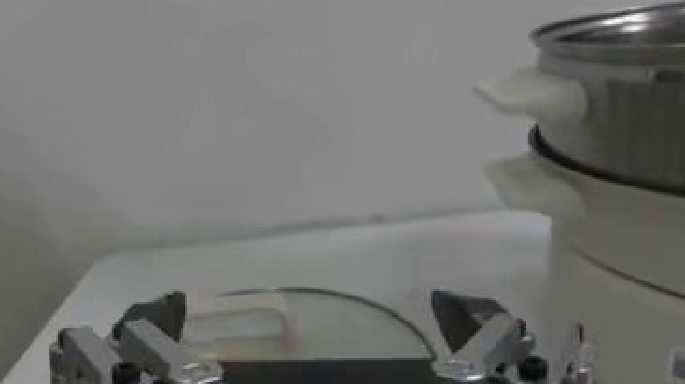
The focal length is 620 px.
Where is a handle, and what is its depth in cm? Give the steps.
Location: (536, 94)
Opposite edges: (483, 82), (586, 109)
Apparent size = √((586 - 483)² + (109 - 82)²) = 106 px
Real size ≈ 6.7 cm
Depth = focal length · real size / apparent size = 620 · 6.7 / 106 = 39.2 cm
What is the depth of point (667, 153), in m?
0.302
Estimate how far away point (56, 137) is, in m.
0.715
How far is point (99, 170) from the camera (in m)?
0.723
